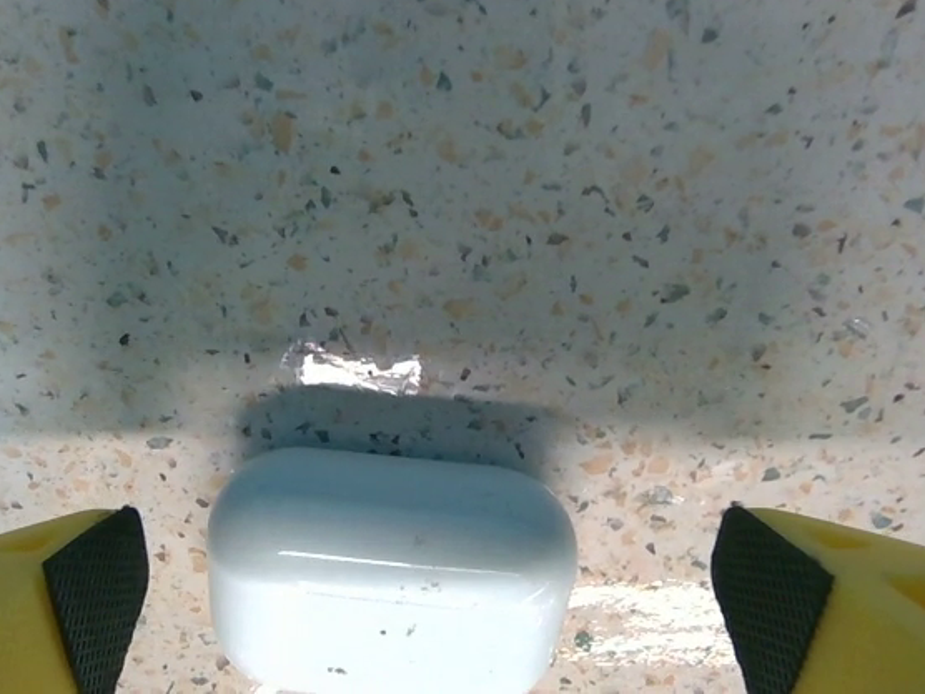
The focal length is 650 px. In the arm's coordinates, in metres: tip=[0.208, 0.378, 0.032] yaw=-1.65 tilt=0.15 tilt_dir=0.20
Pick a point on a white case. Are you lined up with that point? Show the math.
White case: at (391, 563)
Spot straight below the gripper: (429, 515)
Offset right in the picture ~ -0.006 m
Offset up in the picture ~ -0.006 m
Picture right, in the arm's axes = (cos(yaw), sin(yaw)) = (cos(-1.65), sin(-1.65)) = (-0.079, -0.997)
Picture up, in the arm's axes = (-sin(yaw), cos(yaw)) = (0.997, -0.079)
Move = offset right * picture right + offset up * picture up = -0.006 * (-0.079, -0.997) + (-0.006) * (0.997, -0.079) = (-0.006, 0.006) m
Target = tip + move = (0.208, 0.378) + (-0.006, 0.006) = (0.202, 0.384) m
Distance to move = sqrt((-0.006)**2 + 0.006**2) = 0.008 m
Lined up (within 0.02 m)? 0.008 < 0.02, so yes
